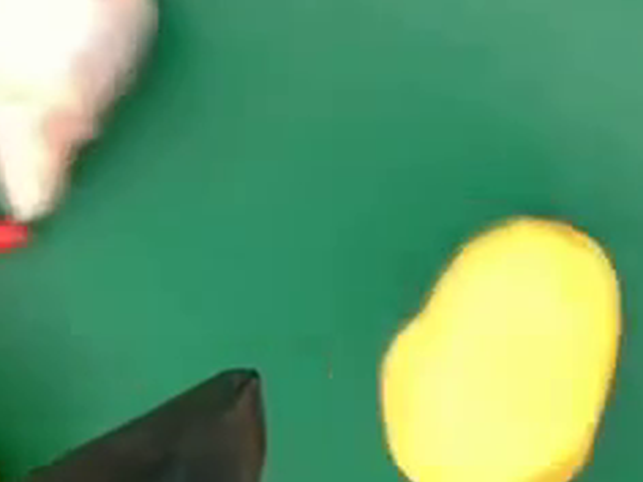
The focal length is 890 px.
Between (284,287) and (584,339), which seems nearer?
(584,339)

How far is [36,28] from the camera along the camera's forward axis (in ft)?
0.65

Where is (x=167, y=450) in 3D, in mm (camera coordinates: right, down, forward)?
(-14, 19, 83)

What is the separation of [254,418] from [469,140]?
0.440ft

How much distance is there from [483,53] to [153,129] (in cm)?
8.6

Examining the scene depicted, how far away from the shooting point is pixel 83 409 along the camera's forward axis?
0.822 feet

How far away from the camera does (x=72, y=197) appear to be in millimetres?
241

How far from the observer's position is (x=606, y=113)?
214 millimetres

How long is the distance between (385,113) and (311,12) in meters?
0.03

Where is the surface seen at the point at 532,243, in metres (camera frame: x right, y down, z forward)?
(0.047, 0.001, 0.190)

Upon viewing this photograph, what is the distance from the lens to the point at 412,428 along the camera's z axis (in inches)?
7.86

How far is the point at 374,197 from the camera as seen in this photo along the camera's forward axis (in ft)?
0.75

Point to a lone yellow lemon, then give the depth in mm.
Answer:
(505,366), 190 mm

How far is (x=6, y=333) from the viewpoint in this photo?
25.0 cm

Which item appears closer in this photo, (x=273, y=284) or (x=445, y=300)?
(x=445, y=300)

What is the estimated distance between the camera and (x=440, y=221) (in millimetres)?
226

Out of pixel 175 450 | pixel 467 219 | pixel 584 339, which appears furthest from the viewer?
pixel 467 219

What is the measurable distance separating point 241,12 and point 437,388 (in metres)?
0.10
